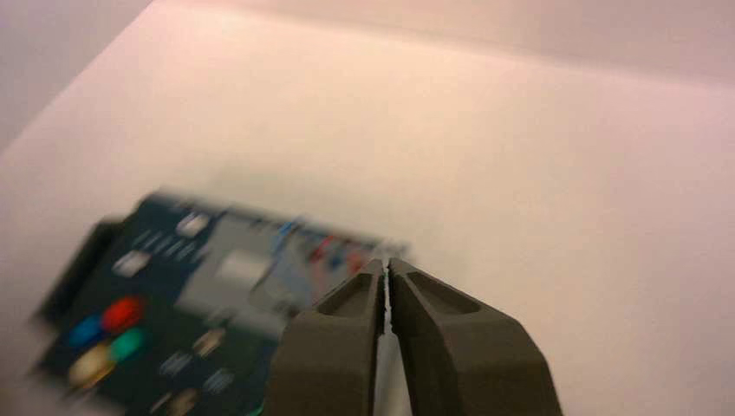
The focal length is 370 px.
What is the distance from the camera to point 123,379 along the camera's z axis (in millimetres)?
327

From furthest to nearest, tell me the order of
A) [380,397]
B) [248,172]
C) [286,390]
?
[248,172]
[380,397]
[286,390]

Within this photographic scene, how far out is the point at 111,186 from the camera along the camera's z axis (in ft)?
1.81

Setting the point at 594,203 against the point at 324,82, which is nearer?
the point at 594,203

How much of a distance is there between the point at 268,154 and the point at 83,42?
1.591 ft

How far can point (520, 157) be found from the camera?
48.4 cm

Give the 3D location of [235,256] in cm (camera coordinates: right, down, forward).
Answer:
(-13.1, 5.1, 37.1)

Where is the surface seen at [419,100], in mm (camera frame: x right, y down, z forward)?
(80, -159, 554)

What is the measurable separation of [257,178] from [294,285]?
226mm

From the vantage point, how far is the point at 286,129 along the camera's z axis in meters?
0.56

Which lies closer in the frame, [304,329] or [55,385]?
[304,329]

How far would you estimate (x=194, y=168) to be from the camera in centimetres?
54.8

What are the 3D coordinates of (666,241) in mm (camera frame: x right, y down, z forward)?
(335, 40, 406)

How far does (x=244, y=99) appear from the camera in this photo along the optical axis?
0.60m

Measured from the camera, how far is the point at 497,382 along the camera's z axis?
0.226 feet

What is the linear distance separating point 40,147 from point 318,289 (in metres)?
0.60

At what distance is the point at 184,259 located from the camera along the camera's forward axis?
376 mm

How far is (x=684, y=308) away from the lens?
372 millimetres

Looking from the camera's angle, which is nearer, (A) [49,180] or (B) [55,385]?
(B) [55,385]

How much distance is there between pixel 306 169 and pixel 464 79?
277 mm

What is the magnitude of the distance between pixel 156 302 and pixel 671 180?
0.59 meters

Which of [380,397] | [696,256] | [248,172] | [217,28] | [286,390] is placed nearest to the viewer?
[286,390]

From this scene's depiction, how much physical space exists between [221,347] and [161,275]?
0.10 meters
